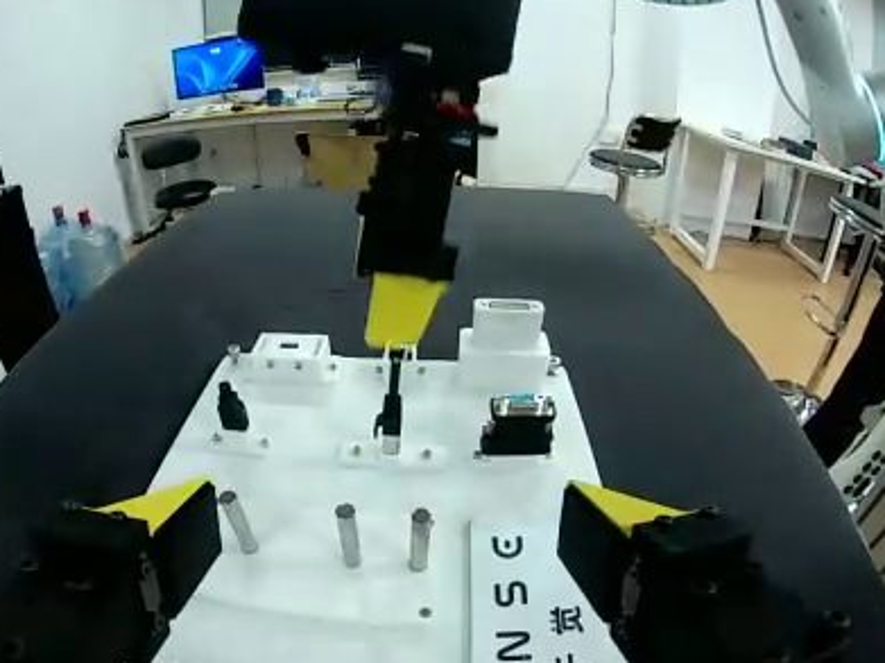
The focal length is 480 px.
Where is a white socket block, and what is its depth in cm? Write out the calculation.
Pixel: (508, 324)
Opposite edges: (474, 325), (542, 325)
Size in the image = 542 − 474 = 68 px
Actual size ≈ 4.4 cm
Depth = focal length × actual size / size in the image = 480 × 4.4 / 68 = 31.1 cm
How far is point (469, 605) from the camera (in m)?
0.178
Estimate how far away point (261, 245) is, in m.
0.572
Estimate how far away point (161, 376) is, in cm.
33.9
